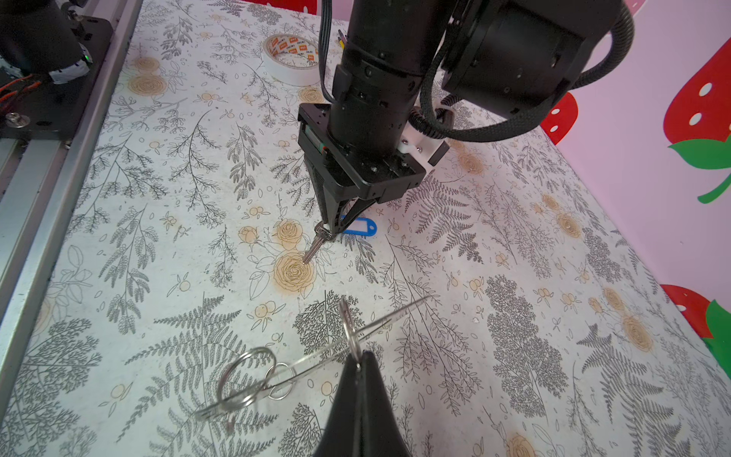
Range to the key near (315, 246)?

Estimated at 26.2 cm.

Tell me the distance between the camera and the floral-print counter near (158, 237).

That's 23.2 cm.

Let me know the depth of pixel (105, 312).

Roughly 19.5 cm from the viewpoint.

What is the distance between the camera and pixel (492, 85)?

Depth: 14.1 cm.

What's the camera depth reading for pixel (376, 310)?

25.1 cm.

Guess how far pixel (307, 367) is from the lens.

About 21.2 cm from the camera.

